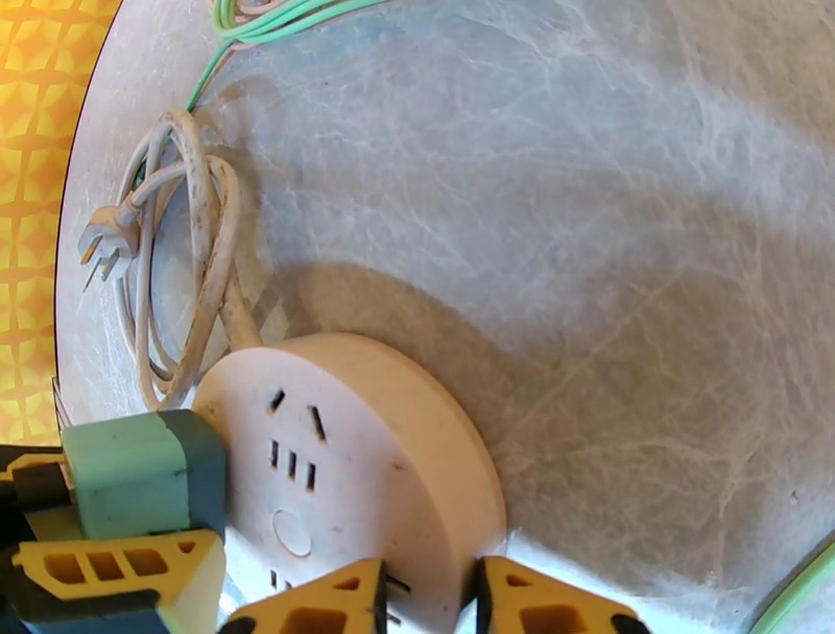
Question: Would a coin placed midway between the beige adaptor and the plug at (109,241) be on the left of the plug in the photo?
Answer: No

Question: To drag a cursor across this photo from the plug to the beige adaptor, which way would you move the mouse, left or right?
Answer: Right

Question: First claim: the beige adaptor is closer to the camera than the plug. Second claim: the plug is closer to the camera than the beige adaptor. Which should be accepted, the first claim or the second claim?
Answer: The first claim

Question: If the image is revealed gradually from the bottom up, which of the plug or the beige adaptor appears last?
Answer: The plug

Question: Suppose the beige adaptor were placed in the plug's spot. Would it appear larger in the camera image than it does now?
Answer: No

